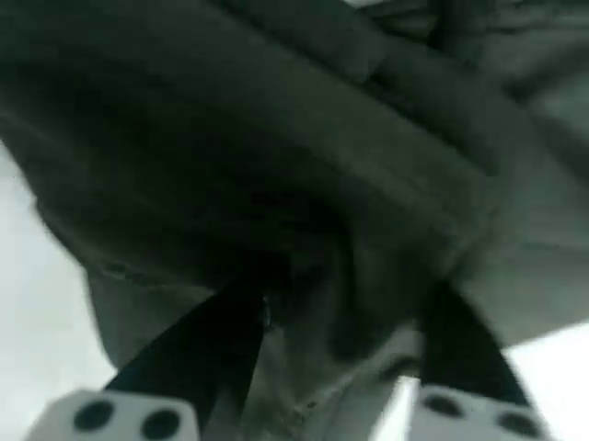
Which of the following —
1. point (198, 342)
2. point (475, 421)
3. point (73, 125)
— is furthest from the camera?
point (73, 125)

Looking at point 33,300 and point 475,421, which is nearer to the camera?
point 475,421

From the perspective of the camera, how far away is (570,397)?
18.3 cm

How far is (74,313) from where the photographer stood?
0.530 feet

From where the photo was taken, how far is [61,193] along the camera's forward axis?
13.0 cm

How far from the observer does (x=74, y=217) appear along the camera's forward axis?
0.432 feet

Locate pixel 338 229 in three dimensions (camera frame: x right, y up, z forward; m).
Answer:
(0.015, -0.004, 0.125)

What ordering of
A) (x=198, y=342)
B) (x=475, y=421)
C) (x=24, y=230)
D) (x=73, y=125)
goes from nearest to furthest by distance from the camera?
(x=475, y=421) → (x=198, y=342) → (x=73, y=125) → (x=24, y=230)

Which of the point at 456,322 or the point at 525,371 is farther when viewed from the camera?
the point at 525,371

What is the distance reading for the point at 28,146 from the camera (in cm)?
12.4

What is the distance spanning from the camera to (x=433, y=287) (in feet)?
0.41

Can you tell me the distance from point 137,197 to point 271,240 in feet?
0.14

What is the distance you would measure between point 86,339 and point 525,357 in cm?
17.8

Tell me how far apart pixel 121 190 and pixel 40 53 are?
0.04 meters

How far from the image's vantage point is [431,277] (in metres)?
0.12

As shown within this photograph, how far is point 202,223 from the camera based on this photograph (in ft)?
0.43

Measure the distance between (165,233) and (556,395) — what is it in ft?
0.59

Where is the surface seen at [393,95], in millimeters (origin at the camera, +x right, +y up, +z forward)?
(28, 32, 112)

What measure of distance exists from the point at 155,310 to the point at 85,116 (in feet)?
0.23

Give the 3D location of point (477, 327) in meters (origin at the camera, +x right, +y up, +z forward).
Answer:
(0.047, -0.028, 0.104)

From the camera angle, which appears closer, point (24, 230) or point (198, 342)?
point (198, 342)

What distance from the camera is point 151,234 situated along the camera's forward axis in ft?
0.44

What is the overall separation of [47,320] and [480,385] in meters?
0.15
